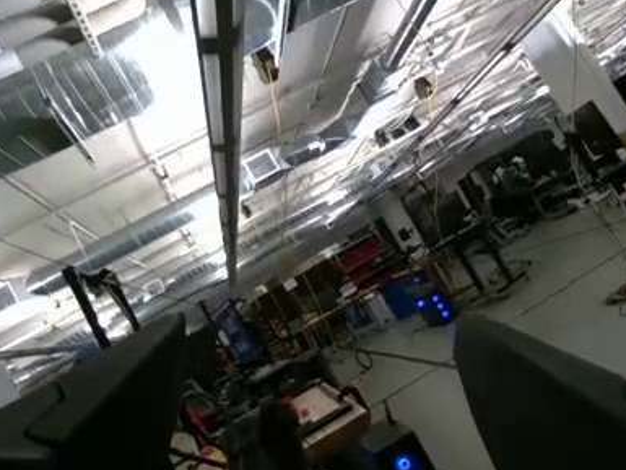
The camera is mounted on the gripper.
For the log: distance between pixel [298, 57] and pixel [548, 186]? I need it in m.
Approximately 2.99 meters
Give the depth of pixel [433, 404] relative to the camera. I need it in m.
Approximately 4.13 meters
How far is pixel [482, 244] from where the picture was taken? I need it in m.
Approximately 5.73 meters
